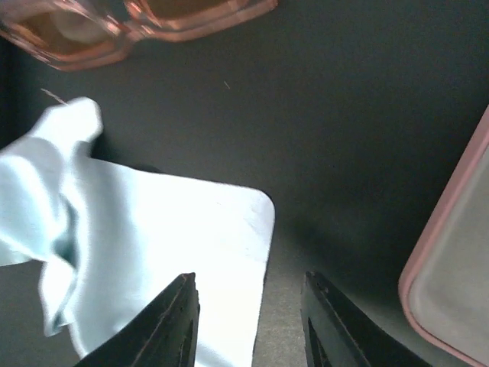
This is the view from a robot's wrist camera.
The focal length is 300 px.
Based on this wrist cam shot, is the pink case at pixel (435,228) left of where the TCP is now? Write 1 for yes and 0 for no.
0
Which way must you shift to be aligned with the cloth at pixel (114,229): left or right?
For the cloth at pixel (114,229), it's left.
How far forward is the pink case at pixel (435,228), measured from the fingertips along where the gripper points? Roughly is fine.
2 cm or so.
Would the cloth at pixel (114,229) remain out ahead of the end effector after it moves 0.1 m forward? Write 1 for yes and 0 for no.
0
